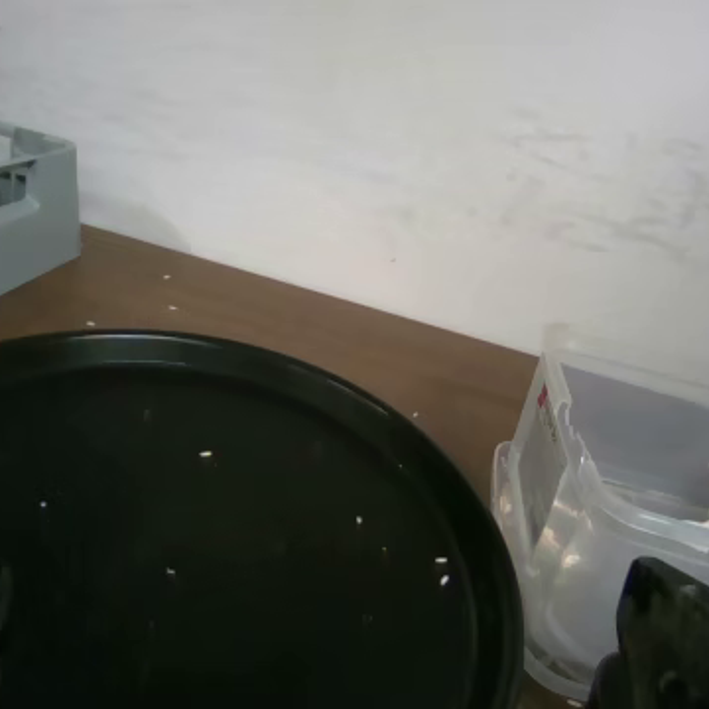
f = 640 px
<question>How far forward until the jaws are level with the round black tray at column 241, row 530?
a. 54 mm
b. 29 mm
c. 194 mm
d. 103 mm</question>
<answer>c</answer>
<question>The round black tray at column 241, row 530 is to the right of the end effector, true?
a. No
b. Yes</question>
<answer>a</answer>
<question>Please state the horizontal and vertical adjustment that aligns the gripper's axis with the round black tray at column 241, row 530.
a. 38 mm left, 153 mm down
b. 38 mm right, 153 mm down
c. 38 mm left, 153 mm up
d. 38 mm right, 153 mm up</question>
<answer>a</answer>
